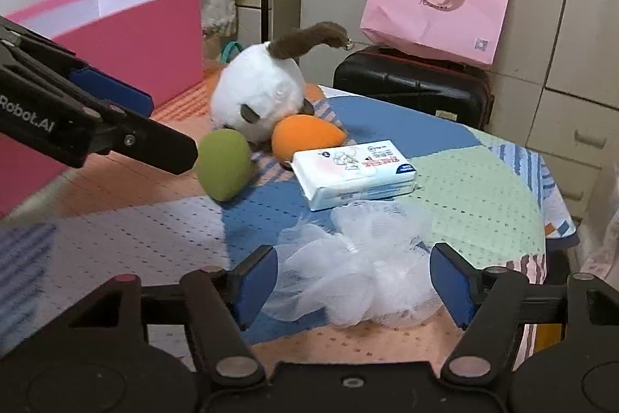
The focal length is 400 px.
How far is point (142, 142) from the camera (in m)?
0.146
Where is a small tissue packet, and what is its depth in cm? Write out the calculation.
Pixel: (339, 176)
Endpoints: (299, 182), (409, 163)
Span in the image = √((409 - 299)² + (182 - 163)²) = 112 px
Real span ≈ 7.8 cm
Distance = focal length × real span / span in the image = 400 × 7.8 / 112 = 27.9 cm
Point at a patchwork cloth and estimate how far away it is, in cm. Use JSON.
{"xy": [116, 216], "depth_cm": 23.2}
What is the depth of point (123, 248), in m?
0.211
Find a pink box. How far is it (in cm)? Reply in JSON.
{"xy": [136, 32], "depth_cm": 29.9}
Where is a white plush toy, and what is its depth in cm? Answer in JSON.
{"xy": [260, 87], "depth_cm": 27.6}
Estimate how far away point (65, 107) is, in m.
0.097
